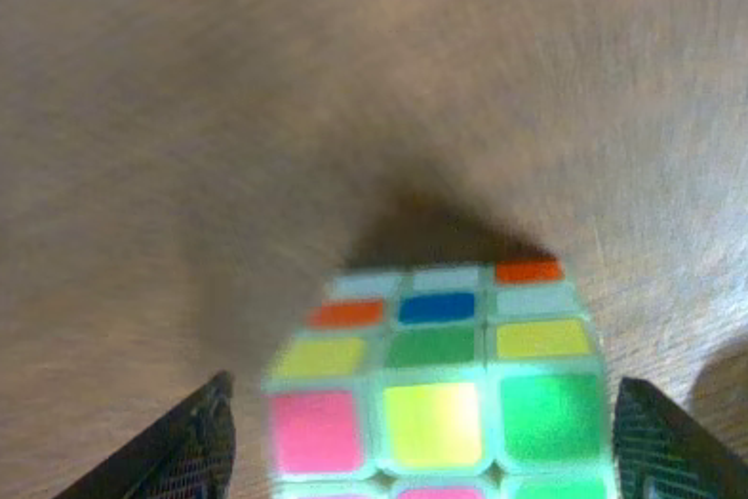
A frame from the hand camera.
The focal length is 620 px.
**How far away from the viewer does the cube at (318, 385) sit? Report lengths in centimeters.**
9.8 cm

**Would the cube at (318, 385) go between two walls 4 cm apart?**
Yep

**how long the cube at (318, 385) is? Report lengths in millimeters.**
24 mm

